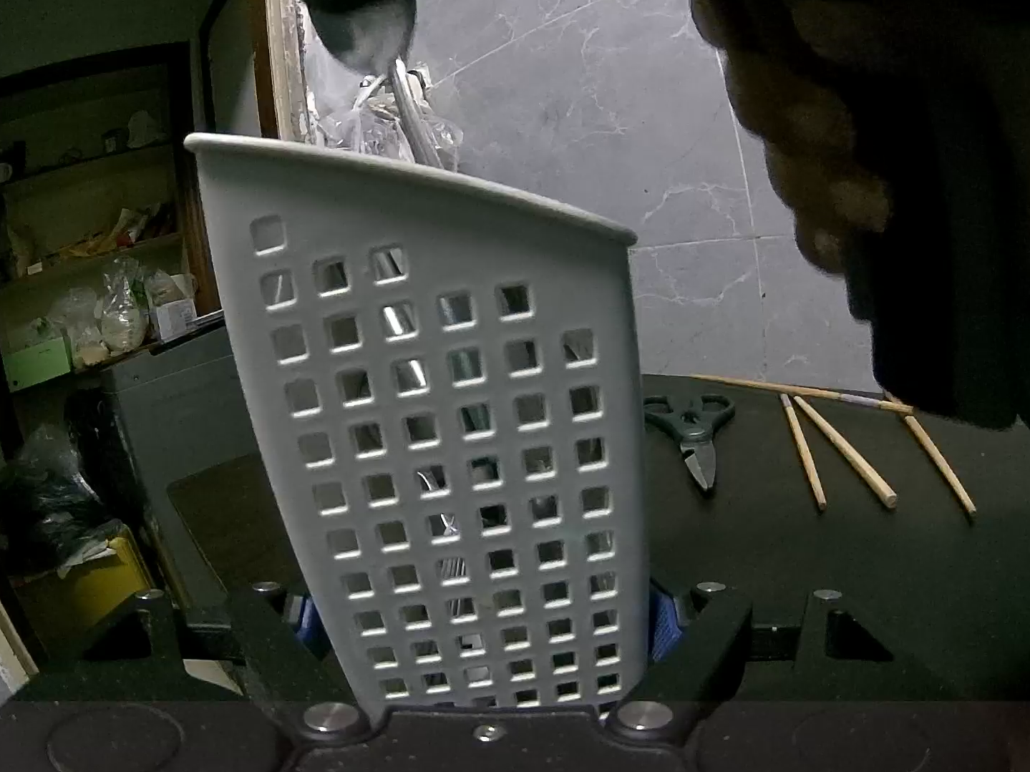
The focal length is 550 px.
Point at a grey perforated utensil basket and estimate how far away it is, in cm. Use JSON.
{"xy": [433, 332], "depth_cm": 8.3}
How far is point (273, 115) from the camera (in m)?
0.785
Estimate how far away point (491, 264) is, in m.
0.080
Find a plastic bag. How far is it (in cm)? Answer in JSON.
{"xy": [71, 313], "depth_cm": 148.8}
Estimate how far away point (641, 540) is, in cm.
9.5
